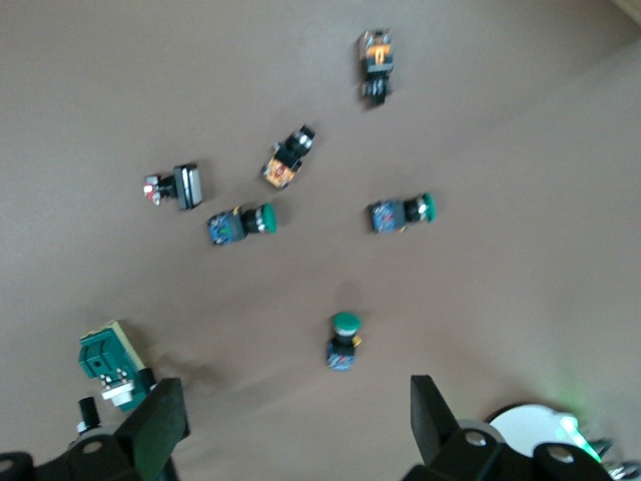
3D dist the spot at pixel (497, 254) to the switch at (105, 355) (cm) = 53.5
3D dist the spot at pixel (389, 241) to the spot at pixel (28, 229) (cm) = 45.2
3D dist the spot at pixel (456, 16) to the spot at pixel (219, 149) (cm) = 31.7
